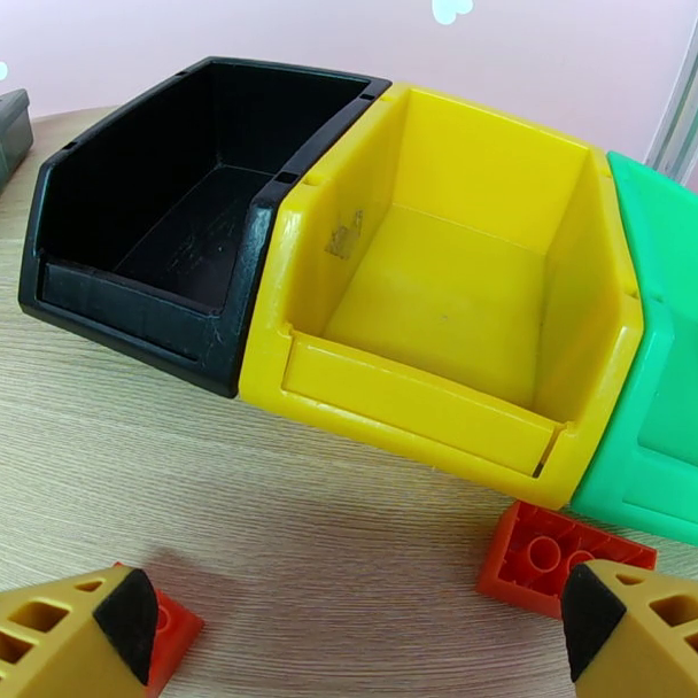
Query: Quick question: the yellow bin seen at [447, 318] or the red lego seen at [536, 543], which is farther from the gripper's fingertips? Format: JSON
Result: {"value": "yellow bin"}
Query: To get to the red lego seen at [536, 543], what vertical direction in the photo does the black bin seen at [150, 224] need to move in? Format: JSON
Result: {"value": "down"}
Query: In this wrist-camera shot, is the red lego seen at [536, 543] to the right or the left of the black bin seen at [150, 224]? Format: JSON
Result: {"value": "right"}
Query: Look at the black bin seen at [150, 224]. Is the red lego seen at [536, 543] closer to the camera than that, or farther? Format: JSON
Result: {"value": "closer"}
